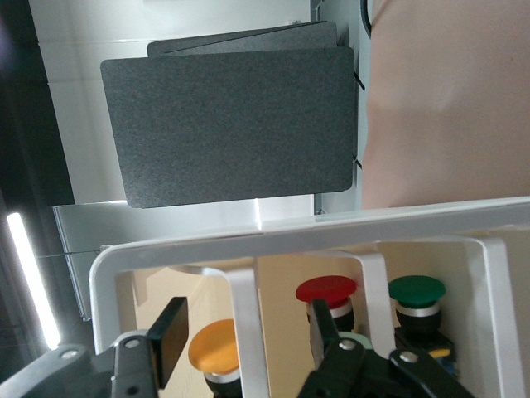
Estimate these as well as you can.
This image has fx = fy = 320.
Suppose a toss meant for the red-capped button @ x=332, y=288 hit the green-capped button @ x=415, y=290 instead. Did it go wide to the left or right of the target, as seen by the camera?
right
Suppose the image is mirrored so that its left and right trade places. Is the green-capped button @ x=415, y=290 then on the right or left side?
left
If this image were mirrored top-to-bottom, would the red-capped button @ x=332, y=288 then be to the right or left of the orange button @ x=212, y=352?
right
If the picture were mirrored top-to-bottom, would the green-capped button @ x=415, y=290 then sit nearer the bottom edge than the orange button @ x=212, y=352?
yes
